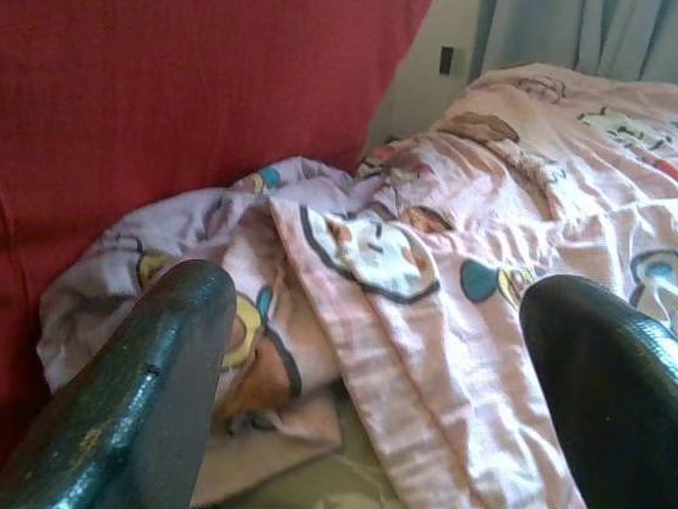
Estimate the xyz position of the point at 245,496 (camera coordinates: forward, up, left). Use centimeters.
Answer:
(42.2, -21.0, 8.2)

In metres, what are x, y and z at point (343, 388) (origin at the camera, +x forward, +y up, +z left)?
(0.421, -0.115, -0.003)

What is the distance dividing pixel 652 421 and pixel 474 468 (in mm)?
350

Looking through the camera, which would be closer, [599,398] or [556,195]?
[599,398]

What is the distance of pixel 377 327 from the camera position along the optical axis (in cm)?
42.5

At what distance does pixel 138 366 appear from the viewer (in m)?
0.064

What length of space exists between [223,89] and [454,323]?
0.328 metres

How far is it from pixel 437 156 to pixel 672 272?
416 millimetres

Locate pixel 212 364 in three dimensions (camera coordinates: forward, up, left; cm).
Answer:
(8.9, -2.0, 2.3)

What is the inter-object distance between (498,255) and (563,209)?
19.1 cm

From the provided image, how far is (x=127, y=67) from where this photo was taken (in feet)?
1.276

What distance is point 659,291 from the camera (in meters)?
0.519

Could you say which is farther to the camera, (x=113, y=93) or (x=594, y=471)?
(x=113, y=93)

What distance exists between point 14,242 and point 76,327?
103 mm

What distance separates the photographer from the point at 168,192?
55.6 cm

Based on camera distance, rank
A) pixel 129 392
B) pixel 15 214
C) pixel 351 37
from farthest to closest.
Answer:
pixel 351 37 → pixel 15 214 → pixel 129 392

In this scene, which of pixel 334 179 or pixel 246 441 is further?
pixel 334 179

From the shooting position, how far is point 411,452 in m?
0.385

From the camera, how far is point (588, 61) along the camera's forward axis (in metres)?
1.336

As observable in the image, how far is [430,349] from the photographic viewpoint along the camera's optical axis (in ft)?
1.381

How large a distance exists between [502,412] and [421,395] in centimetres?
7.6

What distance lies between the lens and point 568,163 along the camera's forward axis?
86.2cm

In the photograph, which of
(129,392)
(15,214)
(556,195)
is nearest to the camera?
(129,392)
